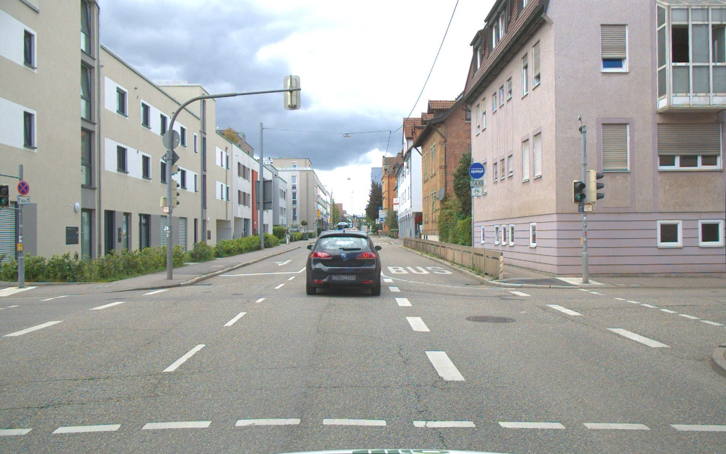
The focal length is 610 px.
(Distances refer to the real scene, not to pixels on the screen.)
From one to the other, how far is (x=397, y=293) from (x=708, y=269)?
10.1 m

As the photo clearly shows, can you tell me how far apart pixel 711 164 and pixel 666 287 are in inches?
219

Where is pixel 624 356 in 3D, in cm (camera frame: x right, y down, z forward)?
(312, 155, 747)

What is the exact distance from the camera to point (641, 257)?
18.3 metres

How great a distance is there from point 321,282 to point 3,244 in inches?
551

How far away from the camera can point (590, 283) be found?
55.3ft

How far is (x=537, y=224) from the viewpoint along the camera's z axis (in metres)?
20.5

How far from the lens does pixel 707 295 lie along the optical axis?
13797mm

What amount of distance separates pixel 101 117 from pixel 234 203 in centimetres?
3152

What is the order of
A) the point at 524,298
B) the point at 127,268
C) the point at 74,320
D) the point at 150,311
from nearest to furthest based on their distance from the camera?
1. the point at 74,320
2. the point at 150,311
3. the point at 524,298
4. the point at 127,268

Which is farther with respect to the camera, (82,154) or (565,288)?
(82,154)

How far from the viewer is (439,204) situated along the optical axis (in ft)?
143

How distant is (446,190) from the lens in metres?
43.2

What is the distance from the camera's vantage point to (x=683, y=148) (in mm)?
18381

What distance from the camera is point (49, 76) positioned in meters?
24.0

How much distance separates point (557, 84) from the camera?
60.0 feet

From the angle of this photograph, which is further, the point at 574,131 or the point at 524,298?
the point at 574,131

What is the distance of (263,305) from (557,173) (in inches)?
404

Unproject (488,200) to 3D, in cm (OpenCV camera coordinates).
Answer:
(542, -97, 2762)

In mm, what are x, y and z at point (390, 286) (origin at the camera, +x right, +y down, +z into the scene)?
(577, 1634, 16416)

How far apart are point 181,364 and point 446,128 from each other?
3789 centimetres

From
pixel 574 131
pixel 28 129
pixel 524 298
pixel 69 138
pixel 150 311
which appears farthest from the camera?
pixel 69 138

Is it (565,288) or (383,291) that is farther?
(565,288)
